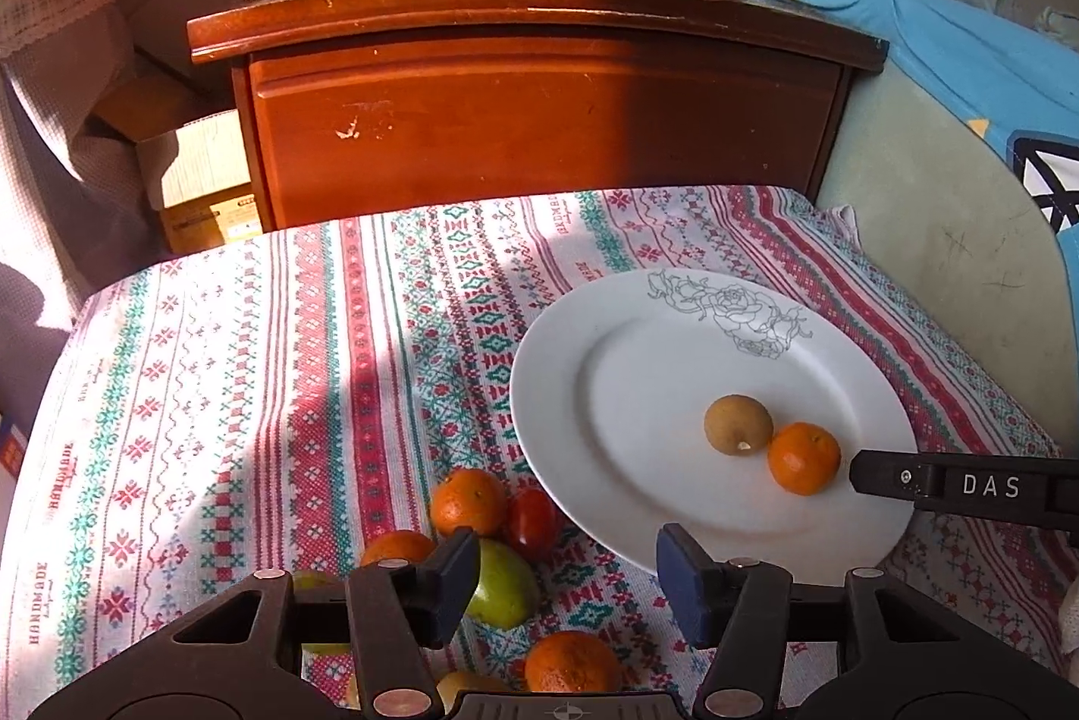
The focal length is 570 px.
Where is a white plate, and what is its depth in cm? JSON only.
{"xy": [621, 366], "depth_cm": 28.4}
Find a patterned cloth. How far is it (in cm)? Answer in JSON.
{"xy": [271, 400], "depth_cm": 25.3}
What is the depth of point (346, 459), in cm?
23.4
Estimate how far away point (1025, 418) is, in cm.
27.6
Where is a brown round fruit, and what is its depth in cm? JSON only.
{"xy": [739, 427], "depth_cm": 23.7}
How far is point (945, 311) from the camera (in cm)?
34.7
